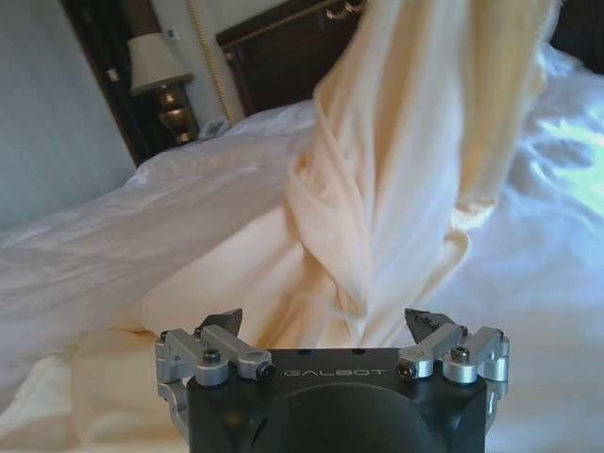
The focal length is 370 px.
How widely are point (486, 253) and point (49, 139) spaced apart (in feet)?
12.114

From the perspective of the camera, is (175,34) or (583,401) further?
(175,34)

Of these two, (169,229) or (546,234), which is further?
(169,229)

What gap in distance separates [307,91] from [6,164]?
2522 mm

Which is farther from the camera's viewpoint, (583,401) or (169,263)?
(169,263)

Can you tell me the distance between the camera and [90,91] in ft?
11.055

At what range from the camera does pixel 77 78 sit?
3.291m

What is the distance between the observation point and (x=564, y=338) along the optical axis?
0.314 metres

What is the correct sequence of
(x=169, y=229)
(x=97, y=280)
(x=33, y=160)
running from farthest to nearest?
(x=33, y=160)
(x=169, y=229)
(x=97, y=280)

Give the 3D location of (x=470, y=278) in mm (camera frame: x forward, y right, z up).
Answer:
(412, 185, -53)

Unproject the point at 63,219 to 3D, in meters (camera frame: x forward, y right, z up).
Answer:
(1.308, -0.851, 0.042)

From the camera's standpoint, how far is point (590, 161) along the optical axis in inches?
22.13

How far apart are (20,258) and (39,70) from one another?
2945mm

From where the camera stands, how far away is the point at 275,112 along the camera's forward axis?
205.6cm

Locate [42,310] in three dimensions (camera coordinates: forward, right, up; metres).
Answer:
(0.568, -0.402, -0.123)

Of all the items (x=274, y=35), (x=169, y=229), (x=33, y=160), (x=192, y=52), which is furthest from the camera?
(x=33, y=160)

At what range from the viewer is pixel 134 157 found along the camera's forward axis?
361.3 centimetres

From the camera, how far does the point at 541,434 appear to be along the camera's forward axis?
0.827ft

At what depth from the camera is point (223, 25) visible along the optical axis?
2.305 meters

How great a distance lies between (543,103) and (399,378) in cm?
79.2

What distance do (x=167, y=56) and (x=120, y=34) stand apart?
52.37 inches

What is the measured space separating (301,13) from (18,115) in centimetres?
251.9

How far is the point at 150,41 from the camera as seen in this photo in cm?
237.2
